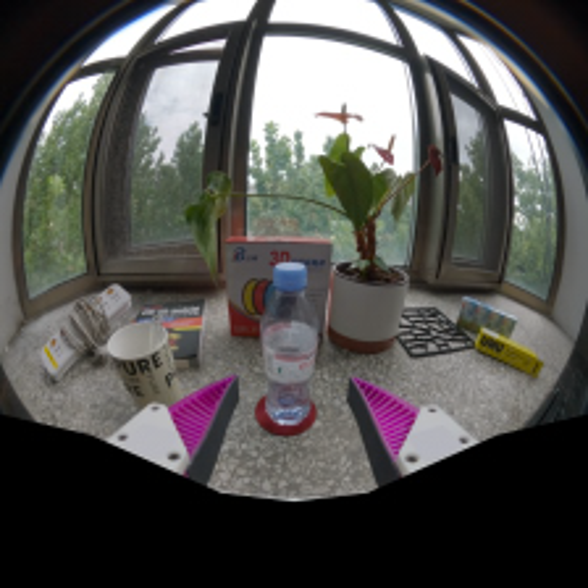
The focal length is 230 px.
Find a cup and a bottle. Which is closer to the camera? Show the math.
Cup: at (132, 342), depth ~ 24.4 cm
Bottle: at (290, 321), depth ~ 22.0 cm
Compare the depths: 22.0 < 24.4
Closer: bottle
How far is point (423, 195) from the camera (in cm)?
71.3
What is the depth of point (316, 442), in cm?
25.7
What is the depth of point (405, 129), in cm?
63.3
